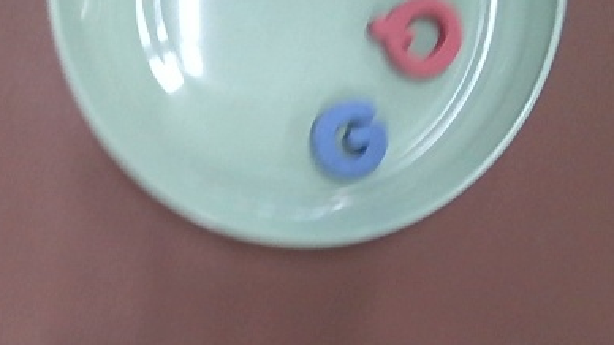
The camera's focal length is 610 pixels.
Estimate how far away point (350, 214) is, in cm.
25.2
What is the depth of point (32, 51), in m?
0.252
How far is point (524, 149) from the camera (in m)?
0.272
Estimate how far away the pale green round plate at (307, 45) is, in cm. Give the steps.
True size: about 19.3 cm
Opposite edges: (56, 45), (556, 45)
Size in pixels = 556 - 56 = 500 px
Depth = focal length * true size / size in pixels = 610 * 19.3 / 500 = 23.5 cm
